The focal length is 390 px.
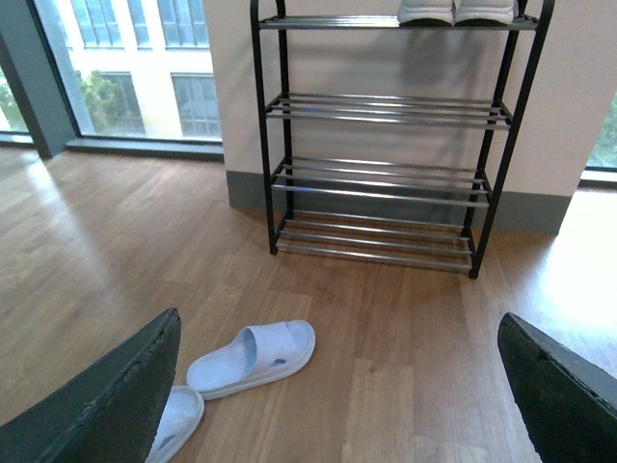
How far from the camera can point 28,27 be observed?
1.395m

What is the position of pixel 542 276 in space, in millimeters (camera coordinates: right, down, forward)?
(555, 96, 905)

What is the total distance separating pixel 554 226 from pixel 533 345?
1166 millimetres

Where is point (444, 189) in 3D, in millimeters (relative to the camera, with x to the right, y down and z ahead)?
(377, -129, 1061)

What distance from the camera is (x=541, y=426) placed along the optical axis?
8.2 cm

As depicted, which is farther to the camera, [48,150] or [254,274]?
[48,150]

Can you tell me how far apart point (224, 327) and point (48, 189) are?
0.992 m

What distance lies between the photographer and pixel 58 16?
1.467 m

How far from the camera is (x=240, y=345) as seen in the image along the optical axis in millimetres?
718

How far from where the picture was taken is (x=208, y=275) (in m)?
0.928

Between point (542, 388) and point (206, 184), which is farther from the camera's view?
point (206, 184)

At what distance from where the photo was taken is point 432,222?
1.134 meters

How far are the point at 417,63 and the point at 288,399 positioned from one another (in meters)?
0.770

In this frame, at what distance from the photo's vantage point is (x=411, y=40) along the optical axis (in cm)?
86.0

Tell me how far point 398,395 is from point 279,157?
725 millimetres

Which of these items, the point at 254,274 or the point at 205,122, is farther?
the point at 205,122

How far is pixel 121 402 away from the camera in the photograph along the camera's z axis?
72 millimetres
